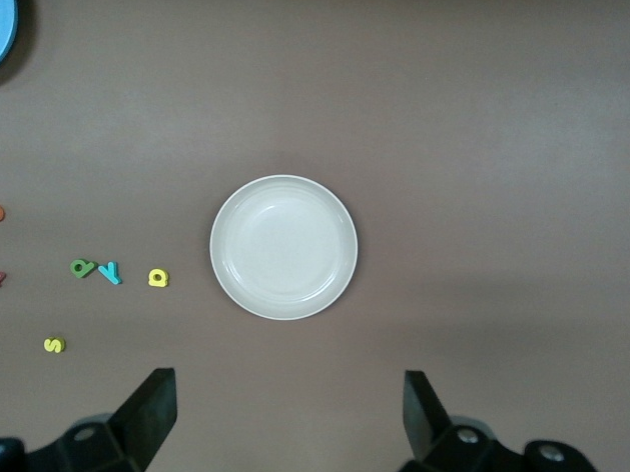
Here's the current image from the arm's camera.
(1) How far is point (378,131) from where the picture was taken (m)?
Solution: 0.526 m.
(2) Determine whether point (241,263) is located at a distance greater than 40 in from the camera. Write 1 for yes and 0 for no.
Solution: 0
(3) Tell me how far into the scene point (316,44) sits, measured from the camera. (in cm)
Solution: 51.4 cm.
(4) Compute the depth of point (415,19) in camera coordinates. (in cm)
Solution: 50.9 cm.
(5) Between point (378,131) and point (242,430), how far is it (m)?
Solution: 0.480 m.
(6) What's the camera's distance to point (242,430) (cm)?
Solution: 58.0 cm.
